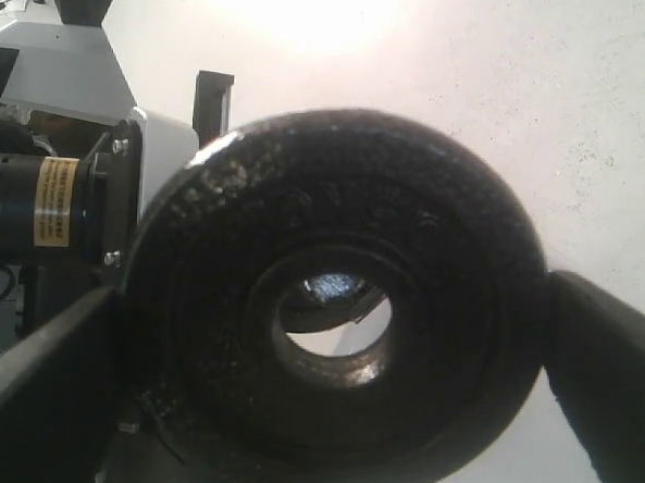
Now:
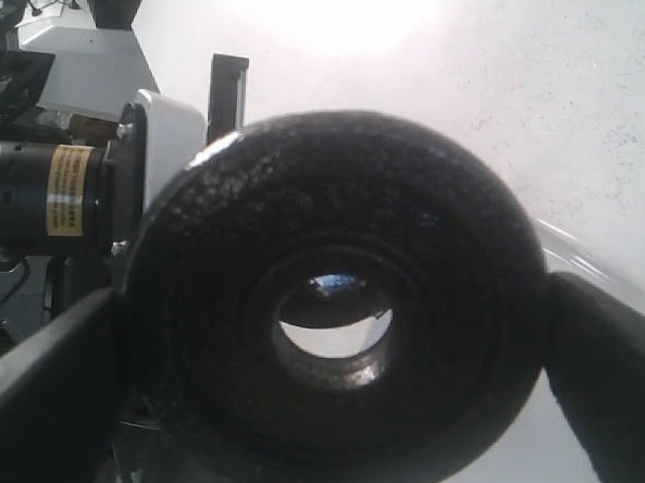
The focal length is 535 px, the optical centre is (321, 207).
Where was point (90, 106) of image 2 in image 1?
[55, 103]
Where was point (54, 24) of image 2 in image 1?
[19, 19]
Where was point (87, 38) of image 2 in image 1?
[53, 34]
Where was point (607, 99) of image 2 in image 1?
[569, 117]
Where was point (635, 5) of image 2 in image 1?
[596, 31]
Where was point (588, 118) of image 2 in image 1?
[552, 134]
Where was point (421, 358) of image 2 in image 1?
moved
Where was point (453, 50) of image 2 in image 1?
[426, 65]
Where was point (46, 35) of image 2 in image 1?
[9, 30]
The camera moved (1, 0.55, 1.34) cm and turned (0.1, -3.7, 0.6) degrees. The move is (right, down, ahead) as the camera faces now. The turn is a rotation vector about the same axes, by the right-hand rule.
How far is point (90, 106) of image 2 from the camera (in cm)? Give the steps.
Same point in image 1: (55, 103)
Lens distortion: small
Corrected for the turn = (55, 103) rotated by (-0.1, 3.7, -0.6) degrees = (96, 110)
Shift in x = 96 − 90 = 6 px, too small to triangulate
Estimated depth ≈ 131.9 cm
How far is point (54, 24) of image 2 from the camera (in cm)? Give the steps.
Same point in image 1: (19, 19)
Lens distortion: small
Corrected for the turn = (19, 19) rotated by (-0.1, 3.7, -0.6) degrees = (61, 29)
Shift in x = 61 − 54 = 7 px, too small to triangulate
Estimated depth ≈ 127.9 cm
